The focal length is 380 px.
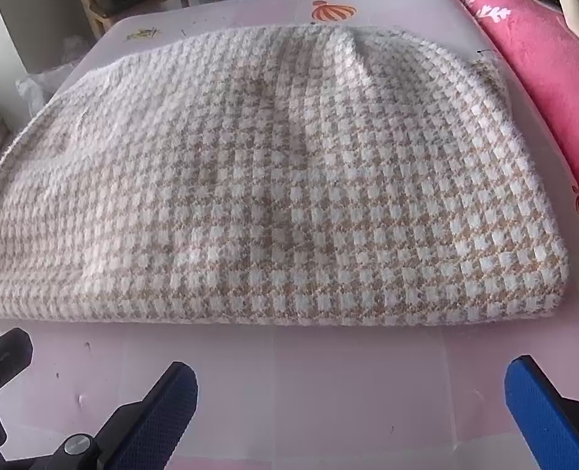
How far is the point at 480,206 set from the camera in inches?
8.25

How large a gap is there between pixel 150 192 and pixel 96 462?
200 mm

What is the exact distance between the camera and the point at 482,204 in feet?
0.687

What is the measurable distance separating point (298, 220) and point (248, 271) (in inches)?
1.71

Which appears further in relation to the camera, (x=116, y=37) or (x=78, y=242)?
(x=116, y=37)

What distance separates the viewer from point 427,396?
0.605 ft

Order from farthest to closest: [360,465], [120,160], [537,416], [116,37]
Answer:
[116,37] → [120,160] → [360,465] → [537,416]

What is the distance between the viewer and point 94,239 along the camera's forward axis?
0.804 feet

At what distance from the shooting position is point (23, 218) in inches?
10.71

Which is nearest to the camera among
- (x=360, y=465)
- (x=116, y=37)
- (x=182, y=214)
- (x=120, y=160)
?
(x=360, y=465)

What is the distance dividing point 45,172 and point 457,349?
1.164 feet

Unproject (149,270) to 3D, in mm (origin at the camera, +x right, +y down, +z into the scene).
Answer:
(-83, 20, 214)

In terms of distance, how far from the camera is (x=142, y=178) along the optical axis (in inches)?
9.92

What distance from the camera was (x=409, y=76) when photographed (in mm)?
284

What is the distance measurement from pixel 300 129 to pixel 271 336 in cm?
14.4

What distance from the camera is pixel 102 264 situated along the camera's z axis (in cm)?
22.6

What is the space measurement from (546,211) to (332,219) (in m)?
0.130

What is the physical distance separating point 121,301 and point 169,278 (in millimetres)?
35

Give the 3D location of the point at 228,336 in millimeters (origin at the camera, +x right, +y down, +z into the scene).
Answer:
(-38, 61, 225)

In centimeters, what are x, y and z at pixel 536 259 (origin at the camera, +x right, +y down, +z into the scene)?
(13.9, 1.2, 18.5)

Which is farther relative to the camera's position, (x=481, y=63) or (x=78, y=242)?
(x=481, y=63)

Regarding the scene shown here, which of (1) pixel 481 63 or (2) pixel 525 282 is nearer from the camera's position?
(2) pixel 525 282

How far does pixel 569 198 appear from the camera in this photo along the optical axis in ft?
0.732
